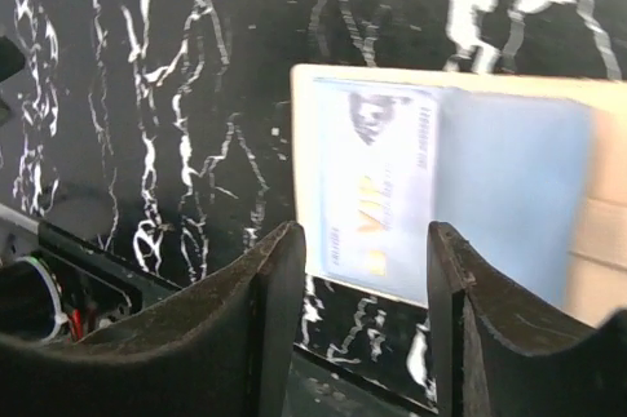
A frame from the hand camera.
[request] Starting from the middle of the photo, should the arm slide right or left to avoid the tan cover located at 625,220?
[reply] Left.
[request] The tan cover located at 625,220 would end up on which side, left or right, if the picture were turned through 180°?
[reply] Left.
